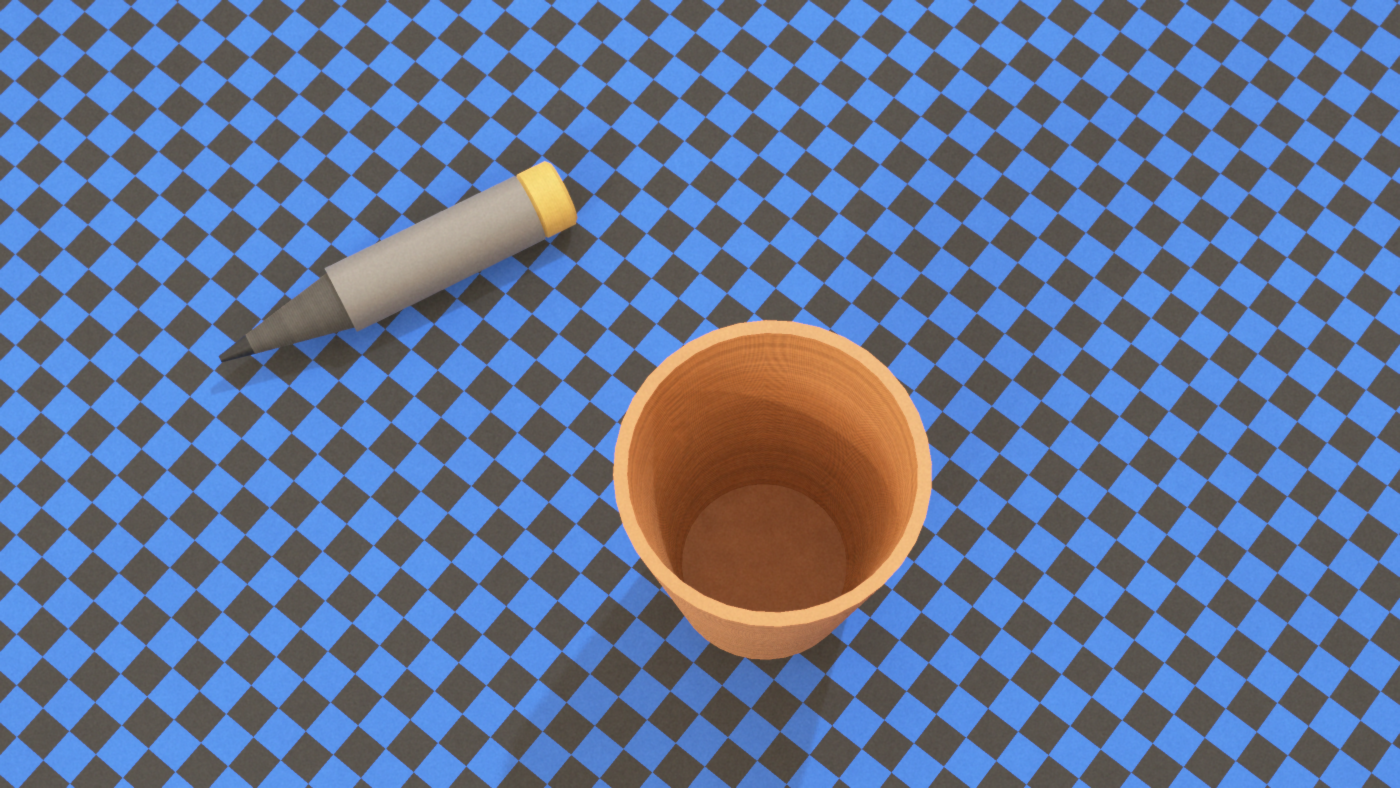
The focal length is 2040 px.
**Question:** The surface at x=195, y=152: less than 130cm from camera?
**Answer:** Yes

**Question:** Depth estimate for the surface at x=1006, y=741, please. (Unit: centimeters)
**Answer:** ~50.8cm

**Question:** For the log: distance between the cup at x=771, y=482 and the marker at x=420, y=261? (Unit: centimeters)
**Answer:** ~10.8cm

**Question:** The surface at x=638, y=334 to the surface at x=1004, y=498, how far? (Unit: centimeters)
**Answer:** ~10.6cm

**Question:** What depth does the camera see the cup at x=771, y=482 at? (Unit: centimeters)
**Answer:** ~52.4cm

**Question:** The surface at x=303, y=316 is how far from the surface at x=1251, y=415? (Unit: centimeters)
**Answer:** ~24.9cm

